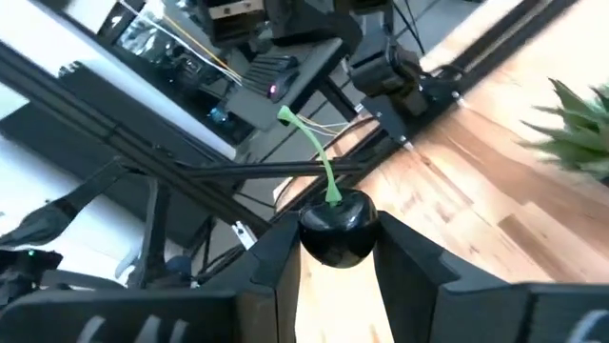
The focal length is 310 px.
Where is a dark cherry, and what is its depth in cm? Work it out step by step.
Pixel: (337, 227)
Endpoints: (305, 247), (378, 213)
Span in pixels = sqrt((378 - 305)^2 + (247 - 213)^2) = 81 px
Actual span: about 2.6 cm
Distance = focal length * actual span / span in pixels = 310 * 2.6 / 81 = 10.0 cm
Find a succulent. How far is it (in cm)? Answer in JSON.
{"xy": [580, 133], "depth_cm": 24.9}
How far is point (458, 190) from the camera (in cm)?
41.5
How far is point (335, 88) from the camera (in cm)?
156.4
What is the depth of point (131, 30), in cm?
294.7
